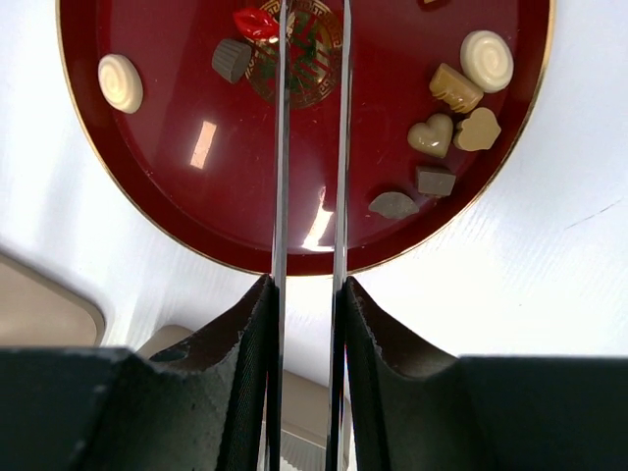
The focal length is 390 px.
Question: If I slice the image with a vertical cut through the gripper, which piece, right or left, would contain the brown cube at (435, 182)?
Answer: right

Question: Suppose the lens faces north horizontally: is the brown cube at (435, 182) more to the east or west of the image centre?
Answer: east

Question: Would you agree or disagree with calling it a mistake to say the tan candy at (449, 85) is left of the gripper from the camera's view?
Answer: agree

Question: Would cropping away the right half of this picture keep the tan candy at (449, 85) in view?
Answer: no

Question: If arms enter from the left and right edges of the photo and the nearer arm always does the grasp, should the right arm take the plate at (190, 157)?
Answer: no

